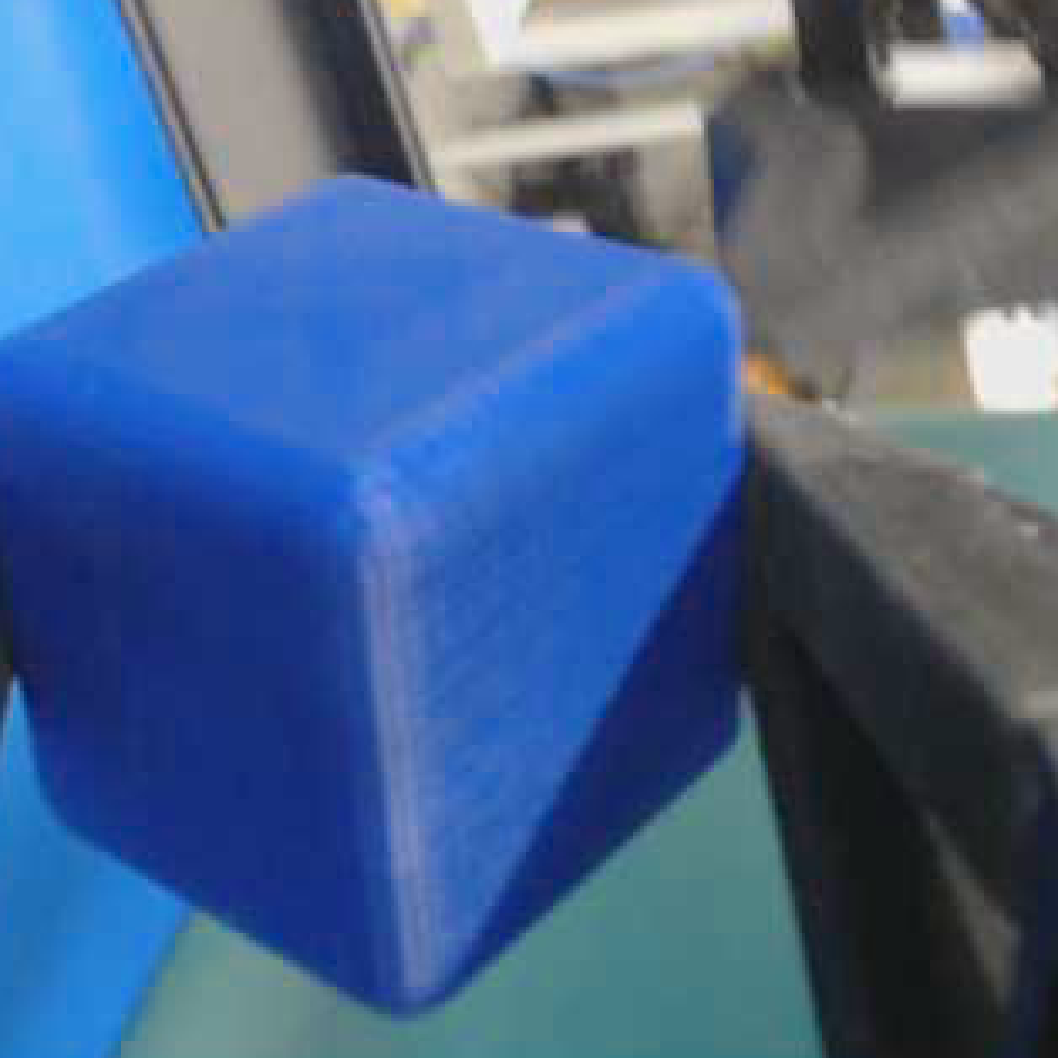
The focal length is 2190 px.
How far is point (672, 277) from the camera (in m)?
0.148
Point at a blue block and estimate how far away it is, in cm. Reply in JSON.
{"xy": [365, 490], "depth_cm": 12.7}
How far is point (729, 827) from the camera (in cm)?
67.4
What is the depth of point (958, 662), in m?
0.106
